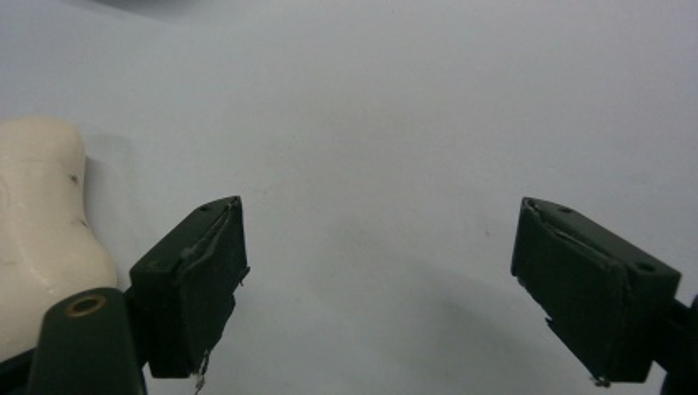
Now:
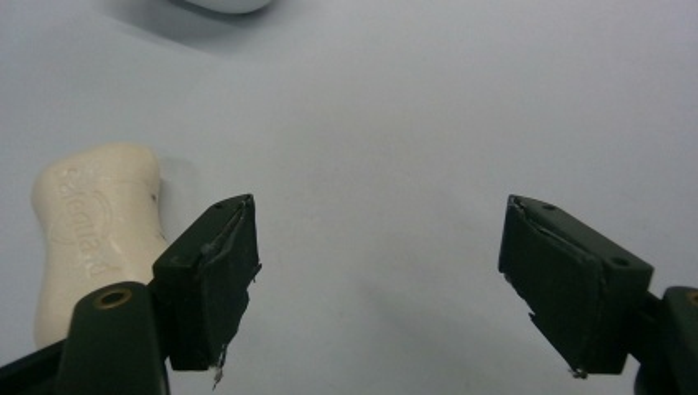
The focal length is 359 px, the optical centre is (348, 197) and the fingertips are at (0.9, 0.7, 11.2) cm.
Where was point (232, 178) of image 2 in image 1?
[177, 157]
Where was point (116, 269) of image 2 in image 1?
[10, 263]
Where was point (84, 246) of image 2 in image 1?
out of view
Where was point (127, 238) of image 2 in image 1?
[29, 226]
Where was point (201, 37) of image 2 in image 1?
out of view
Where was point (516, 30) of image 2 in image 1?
out of view
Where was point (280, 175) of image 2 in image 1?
[234, 153]
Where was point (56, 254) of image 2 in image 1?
out of view
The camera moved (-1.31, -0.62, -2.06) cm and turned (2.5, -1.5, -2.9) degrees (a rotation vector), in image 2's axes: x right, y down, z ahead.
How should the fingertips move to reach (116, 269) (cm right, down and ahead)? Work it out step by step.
In image 1: (10, 263)
Lens distortion: small
Corrected for the turn = (10, 263) rotated by (-2.5, 1.5, 2.9) degrees = (22, 261)
Parallax in x = 22 - 116 = -94 px
Pixels from centre = 22 - 348 = -326 px
Depth = (focal length × move right - pixels from centre × move ahead) / parallax = (359 × (-1.31) - (-326) × (-2.06)) / (-94) = (-470.29 - 671.56) / (-94) = -1141.85 / (-94) = 12.1 cm
Right of the camera = (x - centre x) × depth / focal length = (116 - 348) × 12.1 / 359 = -7.8 cm
Down from the camera = (y - centre y) × depth / focal length = (269 - 197) × 12.1 / 359 = 2.4 cm
From the fingertips = (right, down, depth) - fingertips = (-7.8, 2.4, 12.1) - (0.9, 0.7, 11.2) = (-8.7, 1.7, 0.9) cm
Between the fingers? no
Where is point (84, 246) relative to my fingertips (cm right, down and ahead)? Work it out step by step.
In image 1: out of view, so can't triangulate
Estimated depth ≈ 12.6 cm
Right of the camera = (x - centre x) × depth / focal length = (84 - 348) × 12.6 / 359 = -9.3 cm
Down from the camera = (y - centre y) × depth / focal length = (246 - 197) × 12.6 / 359 = 1.7 cm
From the fingertips = (right, down, depth) - fingertips = (-9.3, 1.7, 12.6) - (0.9, 0.7, 11.2) = (-10.2, 1.0, 1.4) cm
Between the fingers? no
